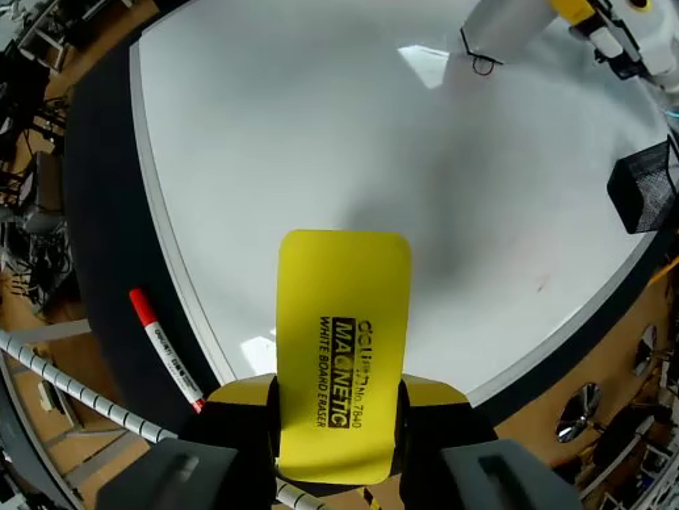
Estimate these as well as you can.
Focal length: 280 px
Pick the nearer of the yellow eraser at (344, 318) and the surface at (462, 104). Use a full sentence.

Looking at the yellow eraser at (344, 318) and the surface at (462, 104), the camera sits closer to the yellow eraser at (344, 318).

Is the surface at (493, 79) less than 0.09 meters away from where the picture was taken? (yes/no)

no

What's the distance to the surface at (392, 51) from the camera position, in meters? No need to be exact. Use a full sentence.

From where the picture was taken, the surface at (392, 51) is about 0.21 meters away.

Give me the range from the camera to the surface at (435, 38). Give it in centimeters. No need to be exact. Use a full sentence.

The camera is separated from the surface at (435, 38) by 21 centimeters.

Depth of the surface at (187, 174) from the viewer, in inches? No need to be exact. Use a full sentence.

Measured from the camera, the surface at (187, 174) is 8 inches away.

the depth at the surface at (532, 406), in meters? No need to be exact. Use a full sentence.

The camera is separated from the surface at (532, 406) by 0.86 meters.

